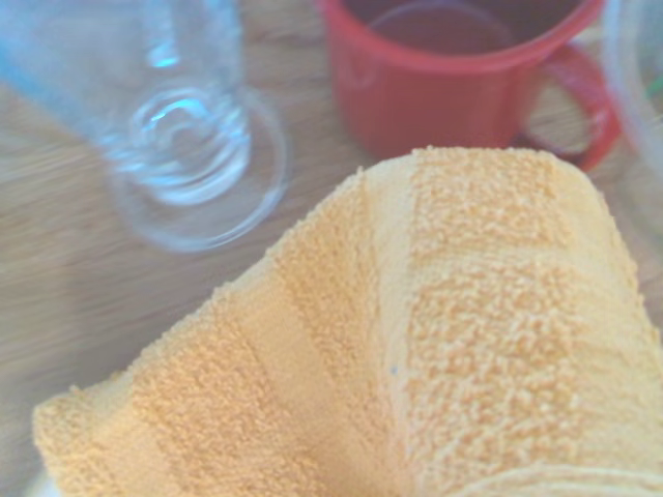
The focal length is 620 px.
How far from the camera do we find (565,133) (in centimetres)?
23.5

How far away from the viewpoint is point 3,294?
0.234 meters

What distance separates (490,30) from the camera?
0.249m

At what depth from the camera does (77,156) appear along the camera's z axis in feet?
0.827
